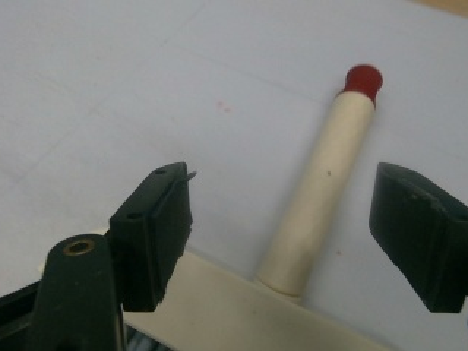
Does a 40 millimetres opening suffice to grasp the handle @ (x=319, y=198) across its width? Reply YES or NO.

YES

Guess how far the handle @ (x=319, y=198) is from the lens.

Roughly 6.1 inches.

